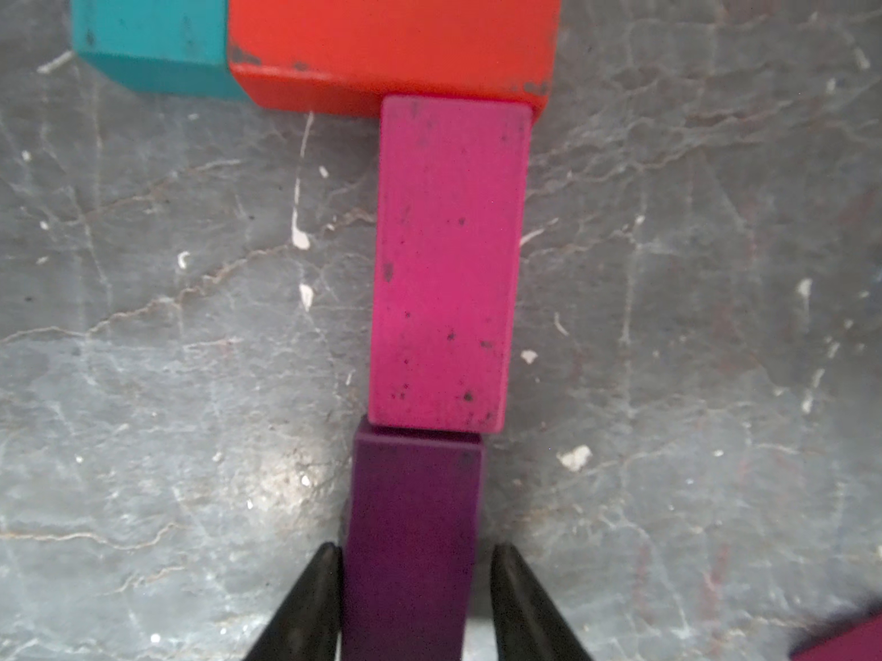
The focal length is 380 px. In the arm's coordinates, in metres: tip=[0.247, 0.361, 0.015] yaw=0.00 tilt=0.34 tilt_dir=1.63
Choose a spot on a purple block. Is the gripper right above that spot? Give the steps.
Purple block: at (413, 490)
Going straight down, the gripper lands at: (425, 559)
Gap right in the image ≈ -0.002 m
Gap up in the image ≈ 0.023 m
Image right, in the arm's axes = (cos(yaw), sin(yaw)) = (cos(0.00), sin(0.00)) = (1.000, 0.000)
Image up, in the arm's axes = (-sin(yaw), cos(yaw)) = (0.000, 1.000)
Move = gap right · image right + gap up · image up = -0.002 · (1.000, 0.000) + 0.023 · (0.000, 1.000) = (-0.002, 0.023) m
Target = tip + move = (0.247, 0.361) + (-0.002, 0.023) = (0.245, 0.384) m
Distance to move = √((-0.002)² + 0.023²) = 0.023 m
Lined up (within 0.02 m)? 0.023 ≥ 0.02, so no
